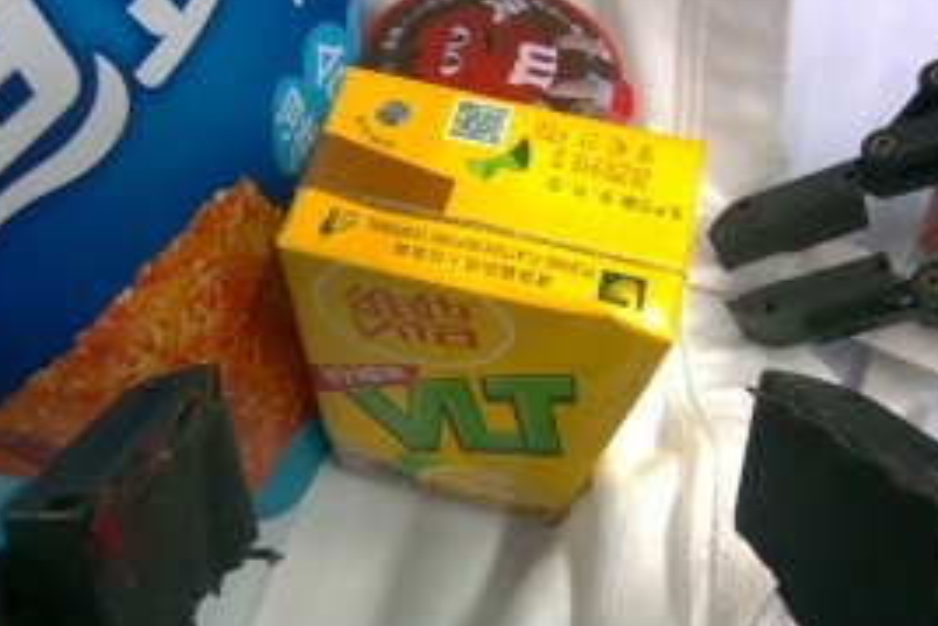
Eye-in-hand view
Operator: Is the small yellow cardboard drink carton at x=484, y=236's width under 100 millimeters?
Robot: Yes.
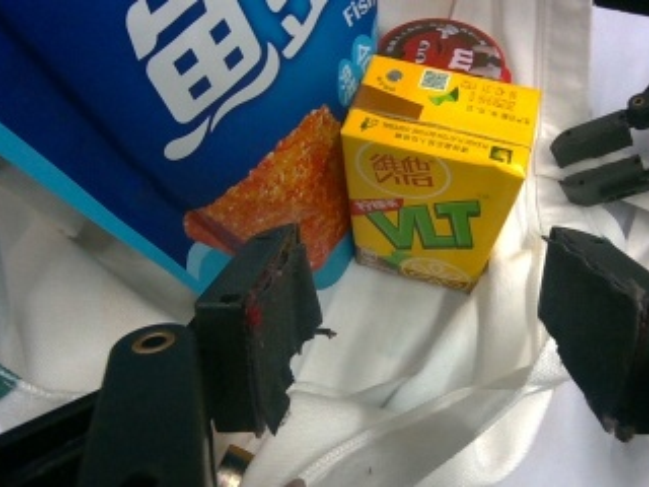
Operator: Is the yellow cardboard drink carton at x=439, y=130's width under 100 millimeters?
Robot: Yes.
